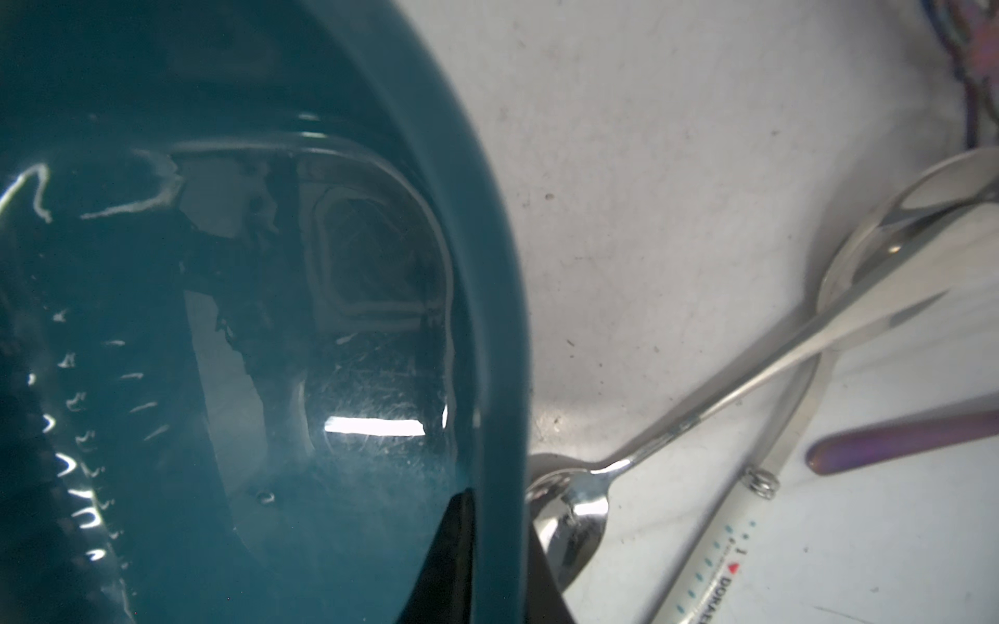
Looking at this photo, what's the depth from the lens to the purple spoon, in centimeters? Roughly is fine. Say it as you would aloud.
eleven centimetres
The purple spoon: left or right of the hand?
right
